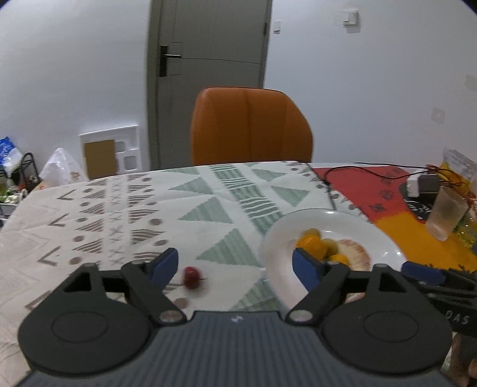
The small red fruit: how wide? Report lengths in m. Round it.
0.02
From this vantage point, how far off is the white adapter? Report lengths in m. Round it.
0.47
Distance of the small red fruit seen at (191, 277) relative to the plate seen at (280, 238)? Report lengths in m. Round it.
0.12
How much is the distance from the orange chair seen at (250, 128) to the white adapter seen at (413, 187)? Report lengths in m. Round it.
0.58
